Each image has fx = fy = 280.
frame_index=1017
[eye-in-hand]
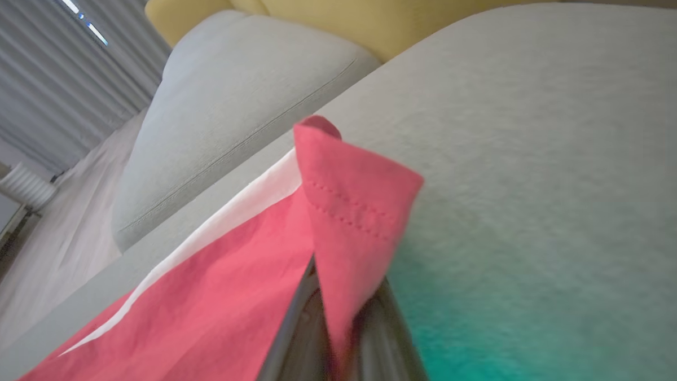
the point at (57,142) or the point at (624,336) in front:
the point at (624,336)
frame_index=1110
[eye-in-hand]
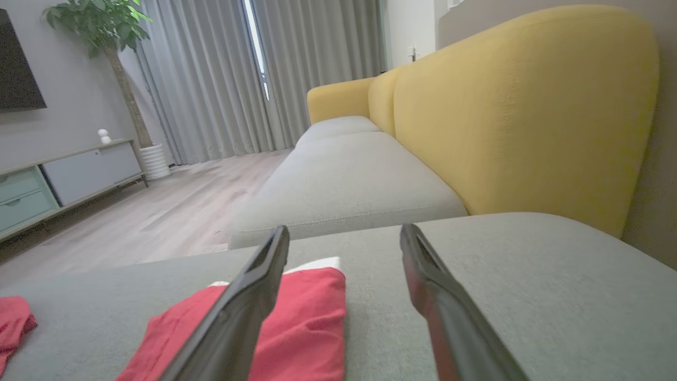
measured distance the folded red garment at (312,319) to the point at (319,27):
361.6 cm
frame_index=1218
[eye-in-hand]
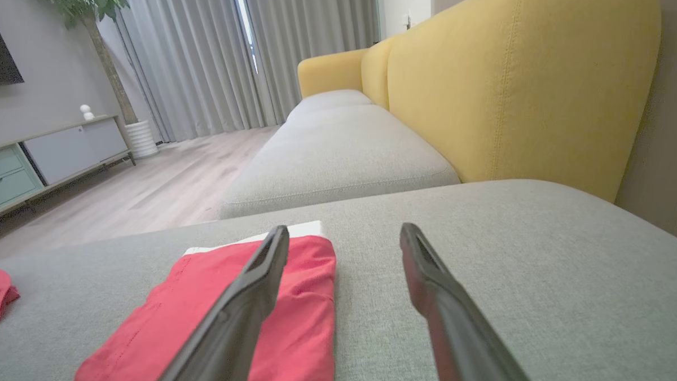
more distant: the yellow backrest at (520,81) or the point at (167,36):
the point at (167,36)
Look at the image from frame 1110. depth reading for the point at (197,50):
334.5 cm
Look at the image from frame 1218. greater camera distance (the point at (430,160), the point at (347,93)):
the point at (347,93)
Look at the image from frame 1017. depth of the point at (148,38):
273.5 cm
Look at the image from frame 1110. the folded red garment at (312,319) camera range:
21.7 cm
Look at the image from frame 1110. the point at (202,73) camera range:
341.6 cm
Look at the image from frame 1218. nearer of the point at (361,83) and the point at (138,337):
the point at (138,337)
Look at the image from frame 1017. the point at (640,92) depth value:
14.4 cm
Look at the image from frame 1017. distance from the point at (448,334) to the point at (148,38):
356.7 cm
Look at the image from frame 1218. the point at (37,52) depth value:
222.1 cm
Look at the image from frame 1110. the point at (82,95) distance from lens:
256.7 cm
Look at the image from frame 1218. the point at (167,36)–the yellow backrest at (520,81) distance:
382.8 cm
